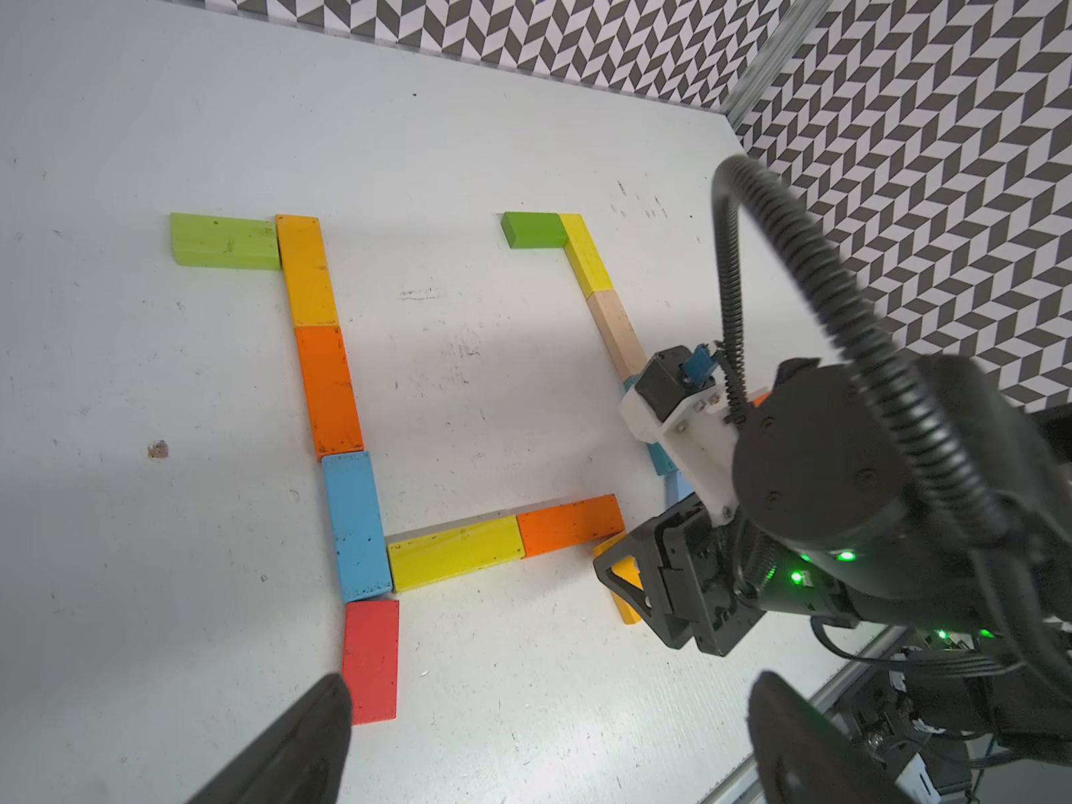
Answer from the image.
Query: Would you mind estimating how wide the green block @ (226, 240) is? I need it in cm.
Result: Approx. 3.7 centimetres
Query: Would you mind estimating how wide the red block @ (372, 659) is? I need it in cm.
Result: Approx. 3.0 centimetres
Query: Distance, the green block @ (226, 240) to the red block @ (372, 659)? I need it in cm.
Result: Approx. 27.9 centimetres
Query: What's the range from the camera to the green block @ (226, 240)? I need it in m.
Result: Approx. 0.313 metres
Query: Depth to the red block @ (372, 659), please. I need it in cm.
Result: Approx. 26.0 centimetres
